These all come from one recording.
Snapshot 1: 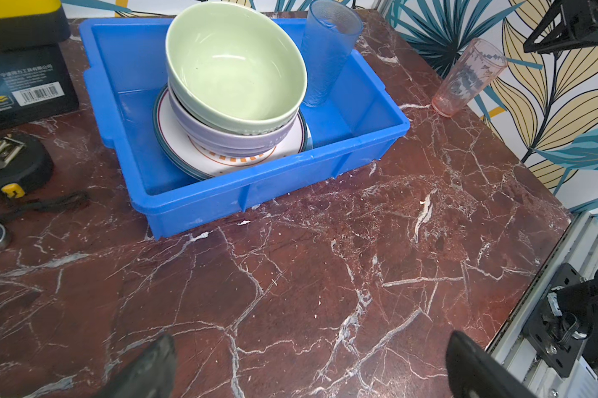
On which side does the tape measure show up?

left

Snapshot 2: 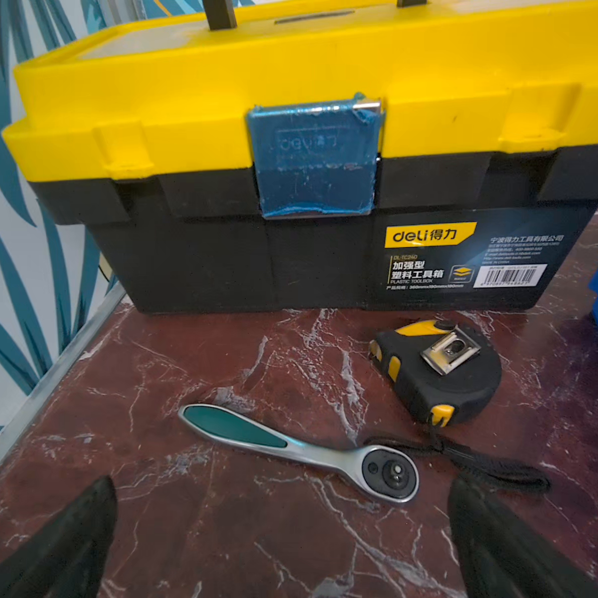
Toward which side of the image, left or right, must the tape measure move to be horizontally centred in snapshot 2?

left

